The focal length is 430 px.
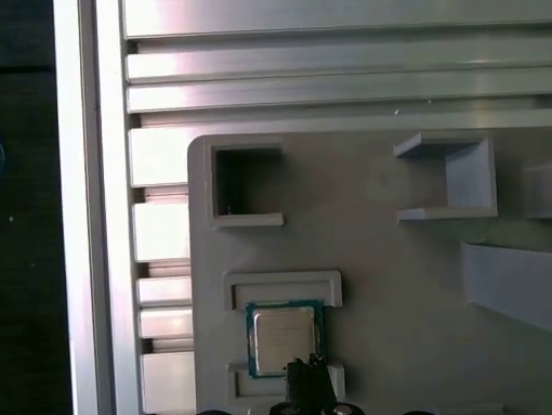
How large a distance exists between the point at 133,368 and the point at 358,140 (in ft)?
0.56

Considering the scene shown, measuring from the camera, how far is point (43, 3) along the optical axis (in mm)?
1105

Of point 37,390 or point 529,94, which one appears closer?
point 529,94

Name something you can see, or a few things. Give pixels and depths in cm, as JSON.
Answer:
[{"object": "grey fixture", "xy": [403, 270], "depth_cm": 22.2}, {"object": "cpu", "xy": [283, 335], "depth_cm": 20.7}]

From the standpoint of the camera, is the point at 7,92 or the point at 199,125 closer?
the point at 199,125

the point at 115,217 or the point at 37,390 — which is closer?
the point at 115,217

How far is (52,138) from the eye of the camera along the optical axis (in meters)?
1.10

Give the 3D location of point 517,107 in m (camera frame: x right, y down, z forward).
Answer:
(0.134, -0.055, 0.233)

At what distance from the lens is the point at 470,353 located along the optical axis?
0.22 m

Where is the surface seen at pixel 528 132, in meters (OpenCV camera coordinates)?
(0.136, -0.040, 0.226)

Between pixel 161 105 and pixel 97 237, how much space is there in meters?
0.08

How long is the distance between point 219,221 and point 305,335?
7.3 centimetres

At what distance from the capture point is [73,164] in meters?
0.23

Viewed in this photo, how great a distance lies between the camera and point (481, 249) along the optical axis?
0.680 ft

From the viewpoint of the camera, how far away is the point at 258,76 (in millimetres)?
233

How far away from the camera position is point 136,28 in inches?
9.09

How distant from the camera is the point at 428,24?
0.763 feet

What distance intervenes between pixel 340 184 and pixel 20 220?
3.631 feet
